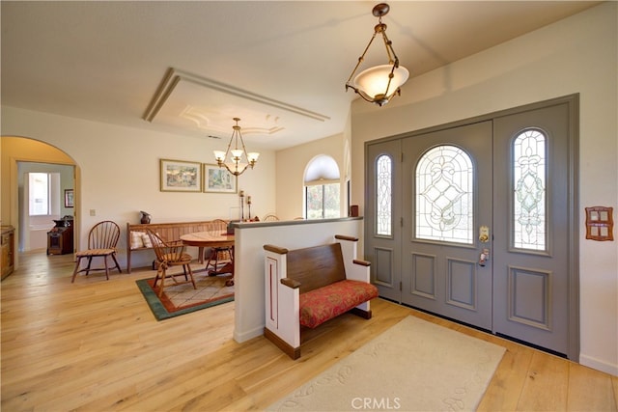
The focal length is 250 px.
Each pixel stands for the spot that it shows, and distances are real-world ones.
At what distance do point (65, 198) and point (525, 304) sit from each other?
10.8m

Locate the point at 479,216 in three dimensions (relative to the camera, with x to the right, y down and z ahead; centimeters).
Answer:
(175, 11, 258)

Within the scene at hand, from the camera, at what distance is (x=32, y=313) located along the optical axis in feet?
9.70

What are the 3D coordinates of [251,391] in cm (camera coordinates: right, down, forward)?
(-40, 130, 177)

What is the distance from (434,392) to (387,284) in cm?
160

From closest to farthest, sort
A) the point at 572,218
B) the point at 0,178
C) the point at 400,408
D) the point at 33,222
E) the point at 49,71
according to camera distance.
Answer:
the point at 400,408 → the point at 572,218 → the point at 49,71 → the point at 0,178 → the point at 33,222

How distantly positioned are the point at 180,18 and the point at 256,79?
3.66 feet

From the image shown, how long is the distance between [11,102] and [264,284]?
189 inches

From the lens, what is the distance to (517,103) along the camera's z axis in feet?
7.61

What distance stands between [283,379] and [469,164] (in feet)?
8.80

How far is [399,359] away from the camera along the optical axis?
2111 mm

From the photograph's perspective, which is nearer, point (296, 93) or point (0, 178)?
point (296, 93)

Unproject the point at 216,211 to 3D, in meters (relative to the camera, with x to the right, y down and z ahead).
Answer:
(-2.25, 0.14, 6.15)

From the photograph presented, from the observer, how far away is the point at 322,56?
8.66 ft

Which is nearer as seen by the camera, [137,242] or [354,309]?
[354,309]

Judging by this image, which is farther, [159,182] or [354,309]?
[159,182]

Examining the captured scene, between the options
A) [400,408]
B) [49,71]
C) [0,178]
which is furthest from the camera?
[0,178]

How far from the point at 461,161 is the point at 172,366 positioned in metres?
3.34

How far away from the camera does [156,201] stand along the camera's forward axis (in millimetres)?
5355

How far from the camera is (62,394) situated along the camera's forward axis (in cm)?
174

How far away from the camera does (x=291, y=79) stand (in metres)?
3.12

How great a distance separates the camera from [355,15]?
6.76 ft

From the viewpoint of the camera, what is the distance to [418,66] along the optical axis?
2834 mm
